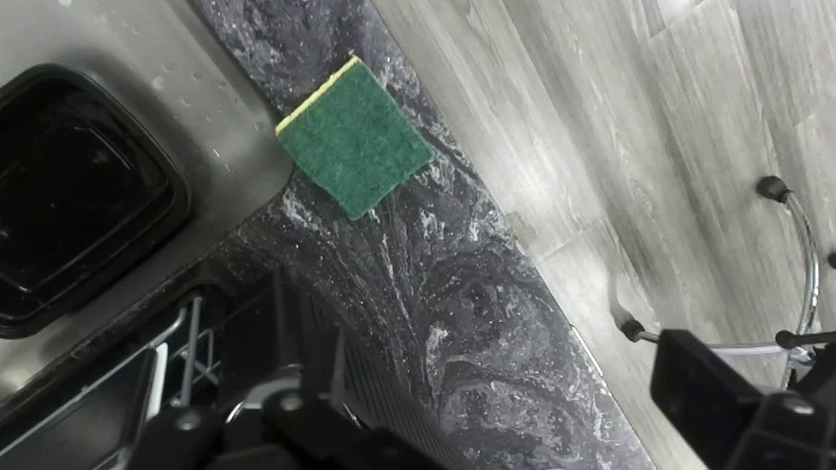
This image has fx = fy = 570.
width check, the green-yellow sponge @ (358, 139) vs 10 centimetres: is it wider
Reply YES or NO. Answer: NO
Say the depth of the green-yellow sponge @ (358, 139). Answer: 14.2 inches
